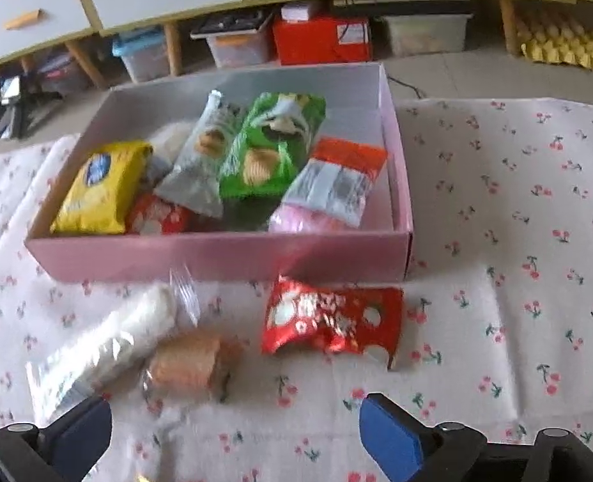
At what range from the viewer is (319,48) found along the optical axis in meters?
1.071

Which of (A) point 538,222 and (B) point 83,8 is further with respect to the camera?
(B) point 83,8

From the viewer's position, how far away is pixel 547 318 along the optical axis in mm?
256

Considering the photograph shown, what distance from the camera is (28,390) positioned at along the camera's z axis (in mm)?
260

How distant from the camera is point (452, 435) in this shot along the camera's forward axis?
8.8 centimetres

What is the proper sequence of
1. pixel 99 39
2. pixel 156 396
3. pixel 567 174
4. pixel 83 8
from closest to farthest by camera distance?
1. pixel 156 396
2. pixel 567 174
3. pixel 83 8
4. pixel 99 39

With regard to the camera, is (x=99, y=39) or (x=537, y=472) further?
(x=99, y=39)

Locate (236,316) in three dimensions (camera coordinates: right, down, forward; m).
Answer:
(-0.036, 0.045, 0.284)

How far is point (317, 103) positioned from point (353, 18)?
775 mm

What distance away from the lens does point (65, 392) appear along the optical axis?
0.237m

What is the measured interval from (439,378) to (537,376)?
2.26 inches

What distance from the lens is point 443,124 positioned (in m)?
0.387

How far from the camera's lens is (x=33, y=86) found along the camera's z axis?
1.170 metres

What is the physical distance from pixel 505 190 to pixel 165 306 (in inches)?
9.88

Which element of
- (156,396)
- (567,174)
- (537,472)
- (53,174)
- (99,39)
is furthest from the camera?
(99,39)

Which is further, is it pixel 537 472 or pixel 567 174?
pixel 567 174

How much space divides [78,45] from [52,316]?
1.066 meters

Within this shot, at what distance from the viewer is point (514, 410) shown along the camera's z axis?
0.732 feet

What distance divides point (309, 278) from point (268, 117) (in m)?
0.123

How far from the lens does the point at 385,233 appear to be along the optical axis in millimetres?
257

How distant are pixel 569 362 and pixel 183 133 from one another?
1.073 feet

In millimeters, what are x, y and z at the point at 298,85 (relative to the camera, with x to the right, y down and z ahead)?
(4, -134, 398)

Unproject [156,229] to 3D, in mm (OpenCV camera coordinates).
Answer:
(-89, -8, 298)
